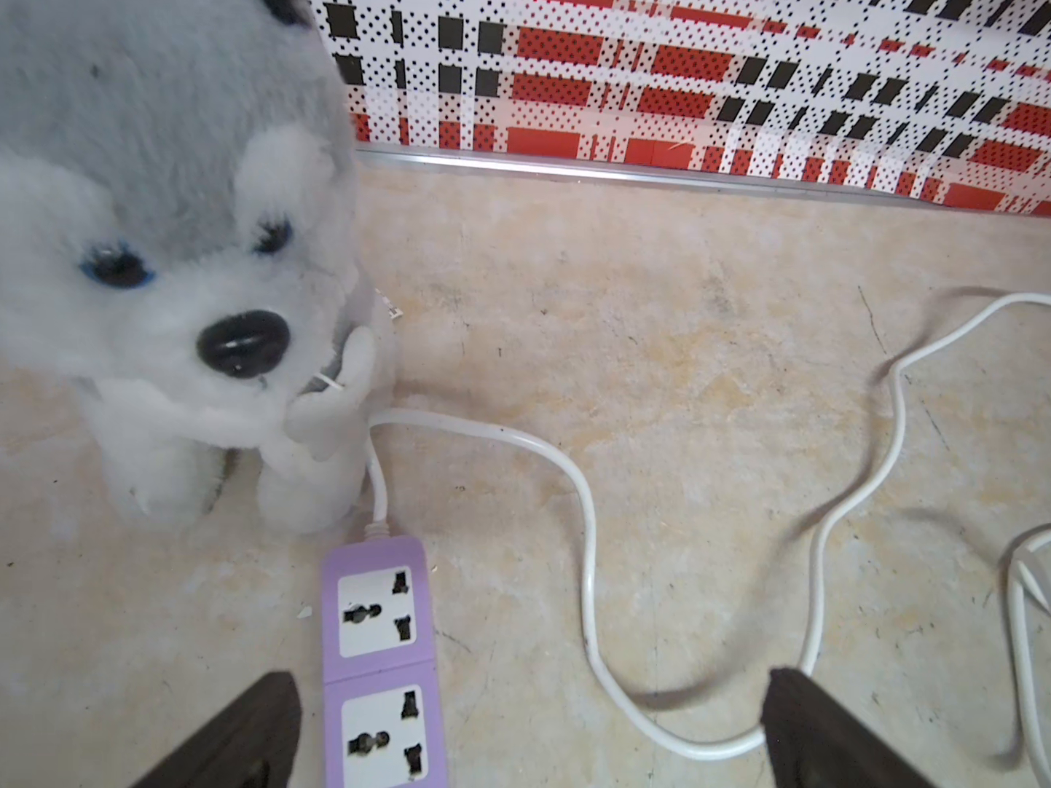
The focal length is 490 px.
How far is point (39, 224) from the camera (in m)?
0.10
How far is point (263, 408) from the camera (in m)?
0.14
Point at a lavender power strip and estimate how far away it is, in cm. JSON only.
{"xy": [383, 716], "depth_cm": 21.5}
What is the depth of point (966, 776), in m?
0.27
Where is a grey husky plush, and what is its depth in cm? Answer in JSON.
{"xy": [92, 146], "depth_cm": 9.8}
